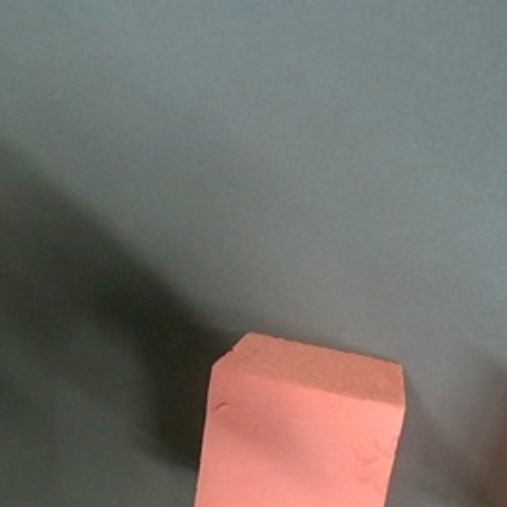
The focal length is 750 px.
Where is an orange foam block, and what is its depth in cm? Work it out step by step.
Pixel: (302, 417)
Edges: (204, 438), (388, 477)
Size in the image = √((388 - 204)² + (477 - 438)²) = 188 px
True size ≈ 5.6 cm
Distance = focal length · true size / size in the image = 750 · 5.6 / 188 = 22.3 cm
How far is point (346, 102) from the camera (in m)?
0.259
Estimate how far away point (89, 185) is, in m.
0.273
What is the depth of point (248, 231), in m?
0.272
